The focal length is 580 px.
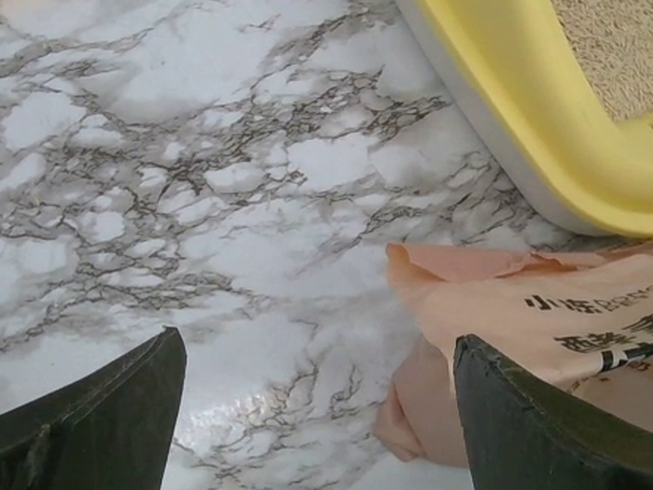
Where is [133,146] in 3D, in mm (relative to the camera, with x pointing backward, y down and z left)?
(-409, -69, 135)

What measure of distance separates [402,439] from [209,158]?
0.228 m

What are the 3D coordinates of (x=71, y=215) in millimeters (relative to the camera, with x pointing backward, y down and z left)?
(-390, -19, 171)

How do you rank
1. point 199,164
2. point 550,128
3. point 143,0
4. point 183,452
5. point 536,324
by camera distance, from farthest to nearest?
point 143,0 > point 199,164 > point 183,452 > point 550,128 > point 536,324

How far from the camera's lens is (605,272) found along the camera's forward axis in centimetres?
26.7

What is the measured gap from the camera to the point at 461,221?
15.61 inches

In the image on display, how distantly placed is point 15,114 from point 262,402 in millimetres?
269

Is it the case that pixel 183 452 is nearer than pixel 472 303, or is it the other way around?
pixel 472 303

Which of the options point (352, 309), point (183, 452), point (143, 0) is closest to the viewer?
point (183, 452)

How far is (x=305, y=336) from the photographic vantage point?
0.367 metres

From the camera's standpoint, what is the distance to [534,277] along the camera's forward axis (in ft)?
0.847

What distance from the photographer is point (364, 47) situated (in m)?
0.443

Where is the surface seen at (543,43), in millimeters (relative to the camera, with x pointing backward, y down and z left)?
(-307, -107, -115)

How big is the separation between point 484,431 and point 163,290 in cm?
29.2

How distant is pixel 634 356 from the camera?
0.186 meters

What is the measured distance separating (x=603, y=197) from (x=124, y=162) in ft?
1.009

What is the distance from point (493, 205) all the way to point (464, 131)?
6.0 cm

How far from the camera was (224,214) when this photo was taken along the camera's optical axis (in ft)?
1.291

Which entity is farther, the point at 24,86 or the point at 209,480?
the point at 24,86

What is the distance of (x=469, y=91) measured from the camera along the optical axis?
0.372 m

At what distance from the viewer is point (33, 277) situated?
375 mm

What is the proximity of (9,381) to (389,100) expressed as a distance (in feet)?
1.035

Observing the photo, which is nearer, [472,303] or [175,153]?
[472,303]
